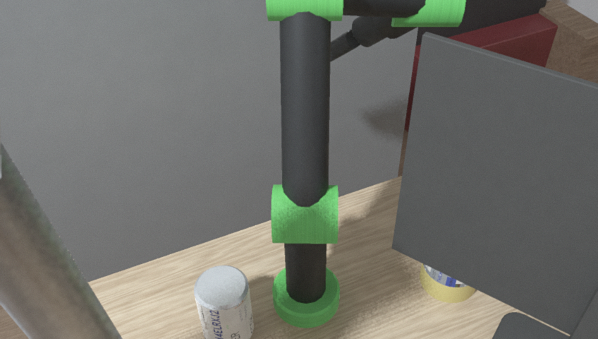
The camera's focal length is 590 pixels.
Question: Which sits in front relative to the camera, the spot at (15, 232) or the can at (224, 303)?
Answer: the spot at (15, 232)

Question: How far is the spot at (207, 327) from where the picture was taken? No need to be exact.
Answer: around 81 centimeters

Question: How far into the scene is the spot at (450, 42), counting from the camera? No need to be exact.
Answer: around 58 centimeters

